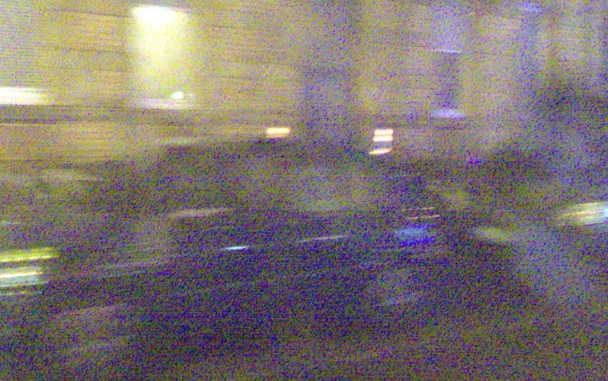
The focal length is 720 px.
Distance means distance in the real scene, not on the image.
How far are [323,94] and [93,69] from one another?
4613 millimetres

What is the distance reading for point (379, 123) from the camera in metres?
11.9

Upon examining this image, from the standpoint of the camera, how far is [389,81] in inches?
469

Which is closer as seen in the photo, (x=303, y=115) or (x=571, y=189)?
(x=571, y=189)

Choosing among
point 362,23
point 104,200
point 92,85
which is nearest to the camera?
point 104,200

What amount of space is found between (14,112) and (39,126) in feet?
1.15

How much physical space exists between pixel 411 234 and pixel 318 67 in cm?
602

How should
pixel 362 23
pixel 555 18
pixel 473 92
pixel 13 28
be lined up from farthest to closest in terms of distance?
pixel 555 18 > pixel 473 92 > pixel 362 23 > pixel 13 28

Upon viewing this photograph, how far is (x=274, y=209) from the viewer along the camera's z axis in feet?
16.3

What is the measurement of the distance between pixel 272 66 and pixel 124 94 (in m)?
2.42

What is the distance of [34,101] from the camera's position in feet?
27.2

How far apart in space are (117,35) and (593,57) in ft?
34.2

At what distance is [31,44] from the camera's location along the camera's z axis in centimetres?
838

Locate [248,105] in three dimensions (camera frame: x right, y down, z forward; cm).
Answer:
(-81, -117, 1026)

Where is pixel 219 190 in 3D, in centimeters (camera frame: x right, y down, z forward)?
(-56, 0, 463)

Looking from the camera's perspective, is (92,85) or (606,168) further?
(92,85)

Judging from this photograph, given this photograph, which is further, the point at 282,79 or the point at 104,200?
the point at 282,79

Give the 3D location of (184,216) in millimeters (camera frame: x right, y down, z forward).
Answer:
(-753, 159, 4473)

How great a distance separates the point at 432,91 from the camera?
42.4 ft

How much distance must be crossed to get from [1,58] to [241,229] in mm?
4986

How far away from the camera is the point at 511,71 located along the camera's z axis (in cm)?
1389

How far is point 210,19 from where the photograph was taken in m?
9.71

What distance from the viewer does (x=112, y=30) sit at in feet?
29.1
